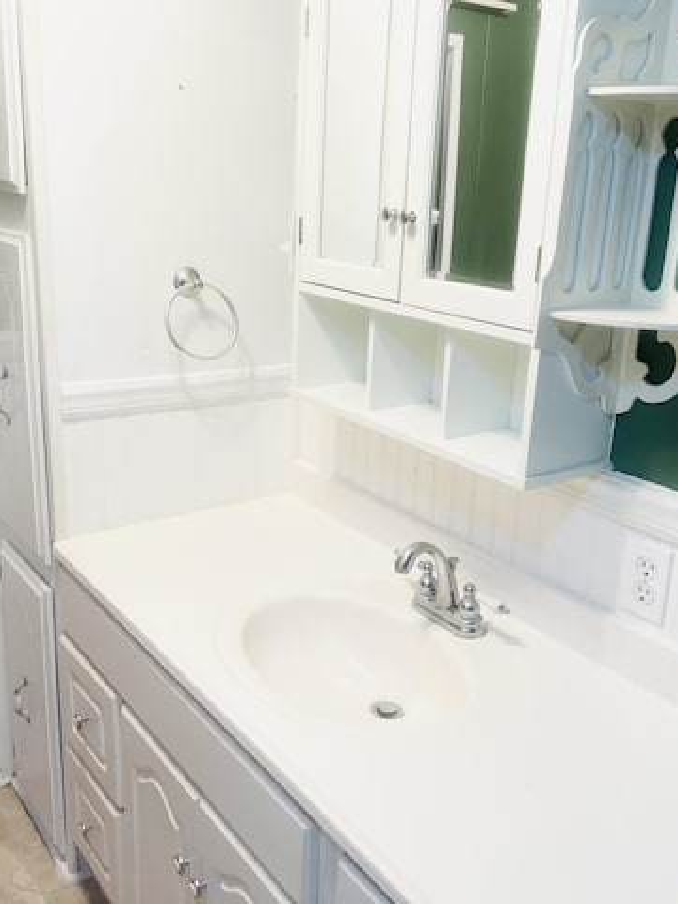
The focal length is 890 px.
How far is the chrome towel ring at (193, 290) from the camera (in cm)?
170.0
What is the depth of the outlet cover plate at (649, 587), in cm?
126.7
